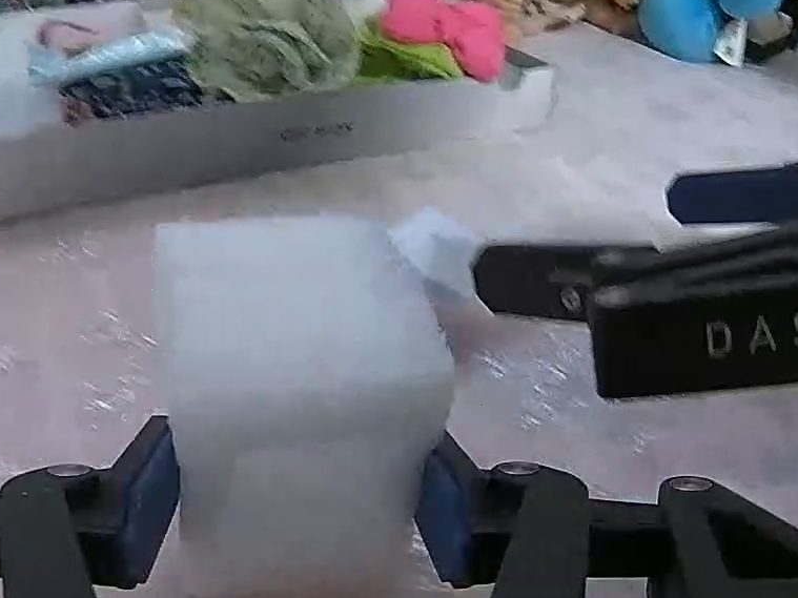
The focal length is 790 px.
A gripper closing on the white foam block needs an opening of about 1.7 in.
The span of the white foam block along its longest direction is 2.7 in.
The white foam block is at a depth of 4.7 in.
